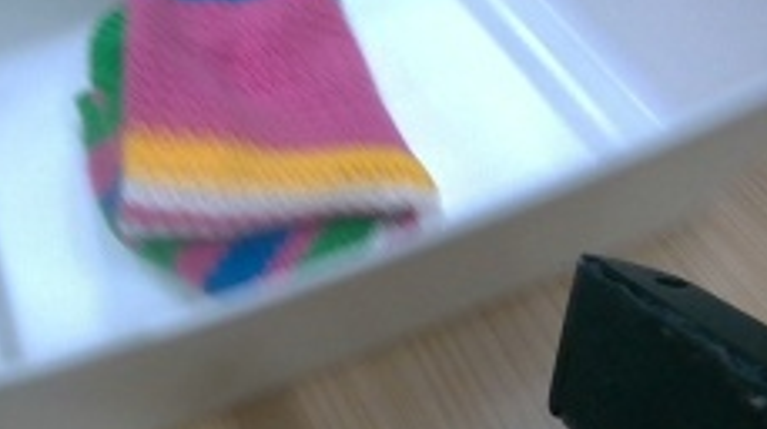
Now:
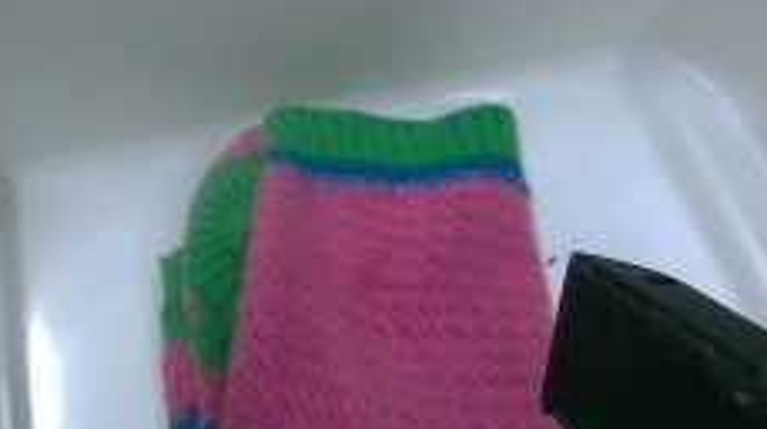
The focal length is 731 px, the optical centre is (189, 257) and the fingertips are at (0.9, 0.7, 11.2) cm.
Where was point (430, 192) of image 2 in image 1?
[263, 0]
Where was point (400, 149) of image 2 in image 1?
out of view
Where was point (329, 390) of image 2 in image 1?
[200, 97]
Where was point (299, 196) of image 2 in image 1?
[162, 3]
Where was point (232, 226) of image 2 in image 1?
[116, 36]
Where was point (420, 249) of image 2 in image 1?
[260, 32]
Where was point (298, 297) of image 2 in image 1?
[170, 51]
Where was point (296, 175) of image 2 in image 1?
out of view
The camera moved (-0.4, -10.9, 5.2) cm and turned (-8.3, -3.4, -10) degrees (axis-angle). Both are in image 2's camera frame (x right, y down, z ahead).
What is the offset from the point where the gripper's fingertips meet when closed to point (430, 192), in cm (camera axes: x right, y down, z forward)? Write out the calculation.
In image 1: (263, 0)
Lens distortion: small
Without the rotation = (263, 0) rotated by (8.3, 3.4, 10) degrees = (370, -107)
Disparity in y = -107 - 192 = -299 px
Pixels from centre = -107 - 257 = -364 px
Depth = (focal length × move down - pixels from centre × move ahead) / disparity = (731 × (-10.9) - (-364) × 5.2) / (-299) = (-7967.9 - (-1892.8)) / (-299) = -6075.1 / (-299) = 20.3 cm
Right of the camera = (x - centre x) × depth / focal length = (430 - 189) × 20.3 / 731 = 6.7 cm
Down from the camera = (y - centre y) × depth / focal length = (192 - 257) × 20.3 / 731 = -1.8 cm
Offset = (right, down, depth) - fingertips = (6.7, -1.8, 20.3) - (0.9, 0.7, 11.2) = (5.8, -2.5, 9.1) cm
Would the fingertips close on that exact spot? no
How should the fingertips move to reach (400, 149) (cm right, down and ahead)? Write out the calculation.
In image 1: out of view, so can't triangulate
Depth ≈ 20.7 cm
Right of the camera = (x - centre x) × depth / focal length = (400 - 189) × 20.7 / 731 = 6.0 cm
Down from the camera = (y - centre y) × depth / focal length = (149 - 257) × 20.7 / 731 = -3.1 cm
Offset = (right, down, depth) - fingertips = (6.0, -3.1, 20.7) - (0.9, 0.7, 11.2) = (5.1, -3.8, 9.5) cm
Would the fingertips close on that exact spot? no
